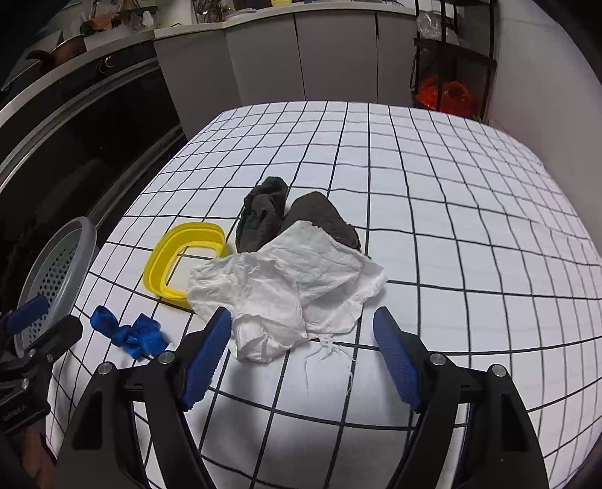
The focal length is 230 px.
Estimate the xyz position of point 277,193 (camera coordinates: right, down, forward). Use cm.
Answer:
(-1.9, -4.8, 17.0)

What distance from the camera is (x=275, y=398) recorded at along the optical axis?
114 millimetres

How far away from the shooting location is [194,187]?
0.840 ft

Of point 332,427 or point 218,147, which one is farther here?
point 218,147

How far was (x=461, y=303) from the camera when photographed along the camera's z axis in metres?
0.13

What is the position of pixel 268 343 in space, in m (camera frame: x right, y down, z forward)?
(-0.018, 0.047, 0.119)

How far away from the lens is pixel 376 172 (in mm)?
227

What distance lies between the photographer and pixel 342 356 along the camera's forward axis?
0.12m

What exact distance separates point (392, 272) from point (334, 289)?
2.23 inches

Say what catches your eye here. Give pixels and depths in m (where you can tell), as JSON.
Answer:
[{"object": "checked tablecloth", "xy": [433, 226], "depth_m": 0.175}, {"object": "crumpled white tissue", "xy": [294, 286], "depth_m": 0.114}, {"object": "yellow plastic ring", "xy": [154, 271]}, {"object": "dark grey cloth", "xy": [271, 218], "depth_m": 0.138}]

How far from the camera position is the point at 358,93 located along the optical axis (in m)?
0.88

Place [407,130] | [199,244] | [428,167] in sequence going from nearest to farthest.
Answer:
[199,244], [428,167], [407,130]

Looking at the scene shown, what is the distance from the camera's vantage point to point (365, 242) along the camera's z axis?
0.17m

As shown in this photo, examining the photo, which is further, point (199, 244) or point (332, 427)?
point (199, 244)

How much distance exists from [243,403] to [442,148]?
36.4 centimetres

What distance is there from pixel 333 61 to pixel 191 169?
0.95 m

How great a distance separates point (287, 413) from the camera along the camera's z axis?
10.8 centimetres

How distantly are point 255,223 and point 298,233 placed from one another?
0.06m
